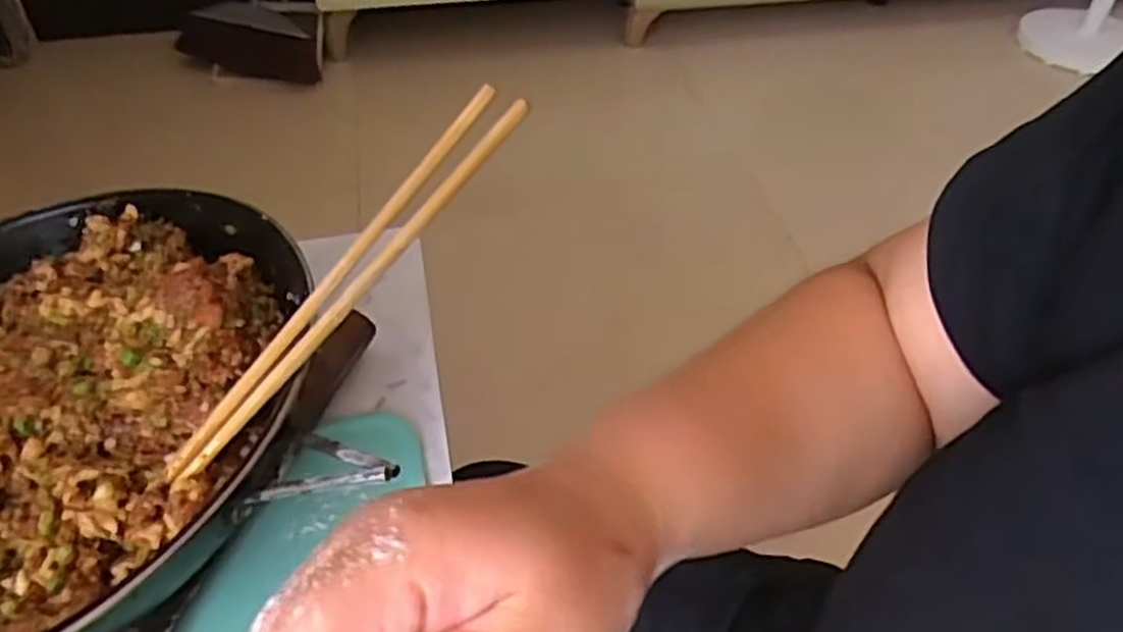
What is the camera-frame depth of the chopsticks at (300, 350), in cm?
36.6
